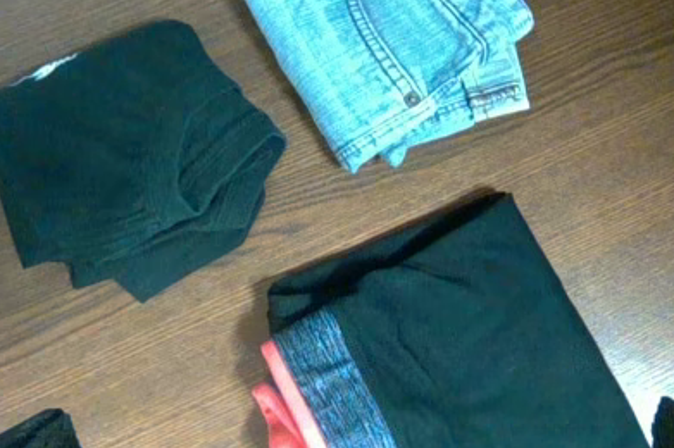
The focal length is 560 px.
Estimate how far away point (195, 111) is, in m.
0.345
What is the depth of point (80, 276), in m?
0.344
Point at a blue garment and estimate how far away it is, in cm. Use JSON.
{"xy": [392, 12], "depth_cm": 35.0}
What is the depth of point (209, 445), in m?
0.340
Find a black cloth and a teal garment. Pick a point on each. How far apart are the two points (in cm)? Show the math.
Black cloth: at (473, 348), depth ≈ 33.5 cm
Teal garment: at (131, 145), depth ≈ 33.6 cm
Difference in the image plane ≈ 23.9 cm
Depth difference = 33.6 - 33.5 = 0.1 cm
Total distance = √(difference in the image plane² + depth difference²) = √(23.9² + 0.1²) = 23.9 cm
